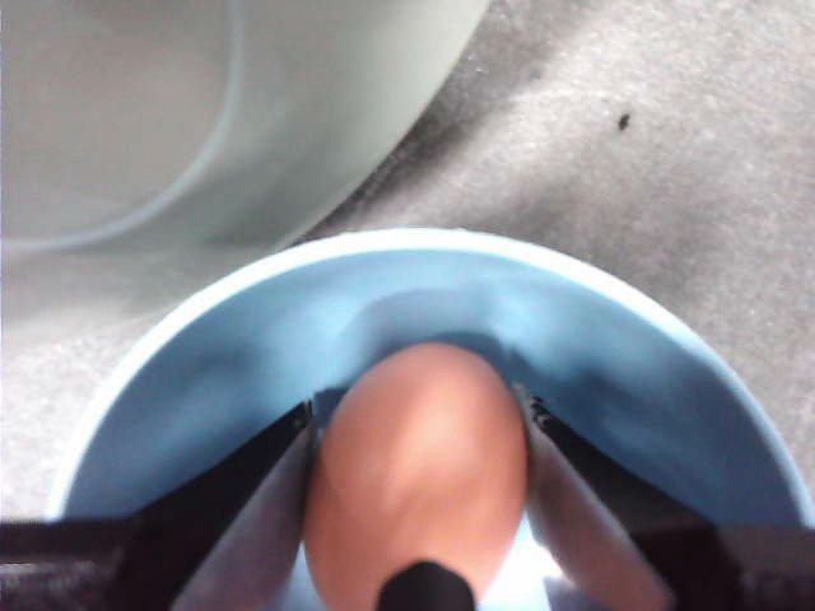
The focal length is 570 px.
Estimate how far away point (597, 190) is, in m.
0.139
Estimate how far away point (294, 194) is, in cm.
13.4
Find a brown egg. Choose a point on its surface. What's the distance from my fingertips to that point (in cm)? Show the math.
Where the fingertips would meet: at (417, 414), depth ≈ 13.4 cm
Brown egg: at (420, 474), depth ≈ 9.8 cm
Forward = object depth - fingertip depth = 9.8 - 13.4 = -3.6 cm
Right of the fingertips ≈ 0.1 cm
Down from the fingertips ≈ 0.3 cm
Total distance = √(forward² + right² + down²) = √((-3.6)² + 0.1² + 0.3²) = 3.6 cm
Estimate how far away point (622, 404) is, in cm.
11.3
